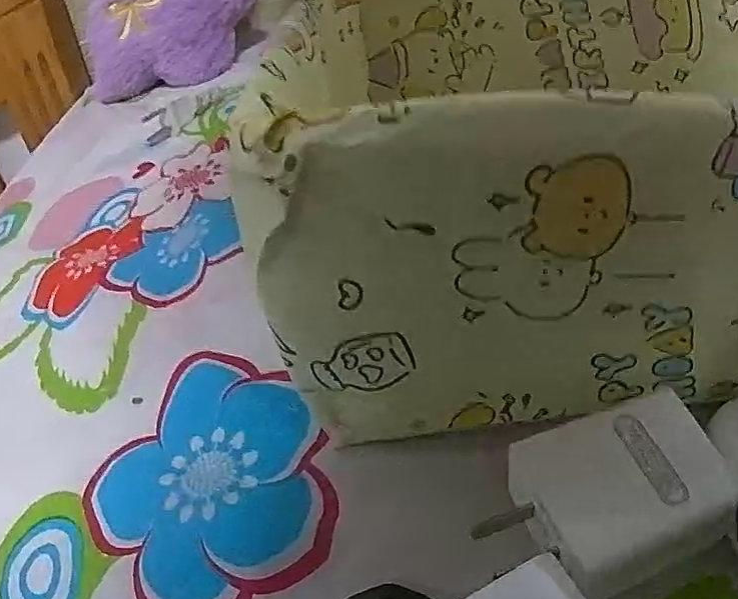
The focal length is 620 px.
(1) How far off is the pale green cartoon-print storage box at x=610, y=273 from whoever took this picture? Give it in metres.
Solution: 0.123
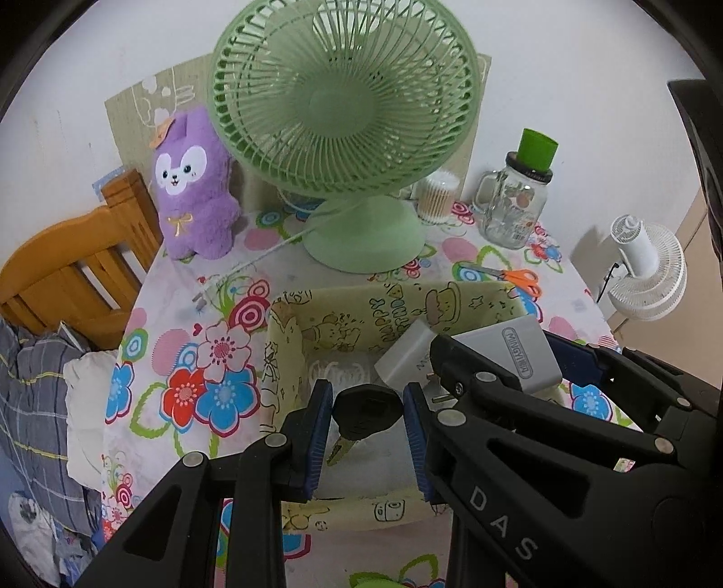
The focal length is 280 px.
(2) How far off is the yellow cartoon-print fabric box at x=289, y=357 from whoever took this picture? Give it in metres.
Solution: 0.201
